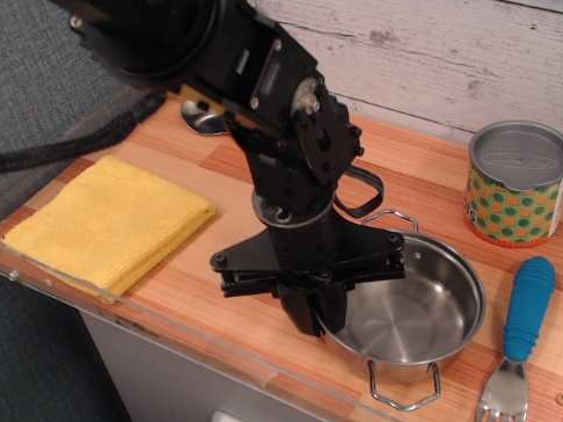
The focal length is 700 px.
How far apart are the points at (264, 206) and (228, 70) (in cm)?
10.1
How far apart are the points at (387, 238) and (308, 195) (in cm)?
6.7
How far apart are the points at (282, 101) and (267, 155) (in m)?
0.04
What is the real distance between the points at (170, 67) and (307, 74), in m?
0.08
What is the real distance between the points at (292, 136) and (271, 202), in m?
0.04
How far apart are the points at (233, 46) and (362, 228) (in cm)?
15.8
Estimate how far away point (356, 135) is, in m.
0.33
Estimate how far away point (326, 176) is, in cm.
31.5
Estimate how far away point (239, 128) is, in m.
0.32
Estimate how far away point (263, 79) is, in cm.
25.5
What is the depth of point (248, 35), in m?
0.25
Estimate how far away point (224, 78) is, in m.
0.24
